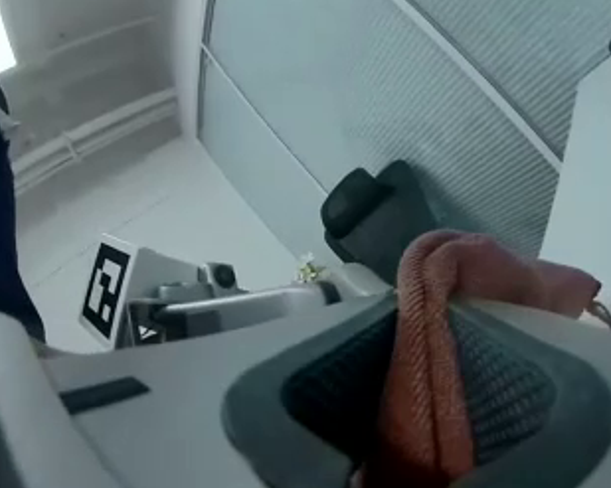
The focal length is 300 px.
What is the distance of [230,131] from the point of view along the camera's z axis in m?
2.169

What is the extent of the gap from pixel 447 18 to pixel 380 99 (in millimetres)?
419

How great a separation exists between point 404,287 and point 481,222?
1151 mm

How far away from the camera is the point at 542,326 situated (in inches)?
2.68

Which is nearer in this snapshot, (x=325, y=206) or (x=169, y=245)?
(x=325, y=206)

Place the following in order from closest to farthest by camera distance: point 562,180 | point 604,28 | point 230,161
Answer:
point 562,180
point 604,28
point 230,161

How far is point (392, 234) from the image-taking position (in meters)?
1.125

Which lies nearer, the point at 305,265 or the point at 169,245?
the point at 305,265

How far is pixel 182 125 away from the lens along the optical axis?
2910 mm

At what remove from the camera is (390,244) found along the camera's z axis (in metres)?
1.134

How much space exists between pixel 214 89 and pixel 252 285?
59.33 inches

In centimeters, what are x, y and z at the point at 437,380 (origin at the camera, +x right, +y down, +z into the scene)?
(4.0, 4.8, 9.5)

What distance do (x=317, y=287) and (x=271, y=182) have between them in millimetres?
2054

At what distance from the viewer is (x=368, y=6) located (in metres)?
0.795

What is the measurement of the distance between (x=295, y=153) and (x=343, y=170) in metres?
0.354

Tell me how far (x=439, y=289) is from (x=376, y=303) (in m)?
0.023

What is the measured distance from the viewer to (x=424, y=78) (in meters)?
0.825

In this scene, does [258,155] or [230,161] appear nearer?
[258,155]

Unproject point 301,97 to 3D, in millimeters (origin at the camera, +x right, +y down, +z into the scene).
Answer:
(-52, -682, 1356)

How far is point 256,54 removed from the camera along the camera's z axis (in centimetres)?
141.6

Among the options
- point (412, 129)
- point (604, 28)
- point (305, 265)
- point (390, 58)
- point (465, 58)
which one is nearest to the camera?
point (604, 28)

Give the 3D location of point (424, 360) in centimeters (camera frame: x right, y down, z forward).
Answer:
(3.7, 4.1, 9.8)

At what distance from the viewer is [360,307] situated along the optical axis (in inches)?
4.12
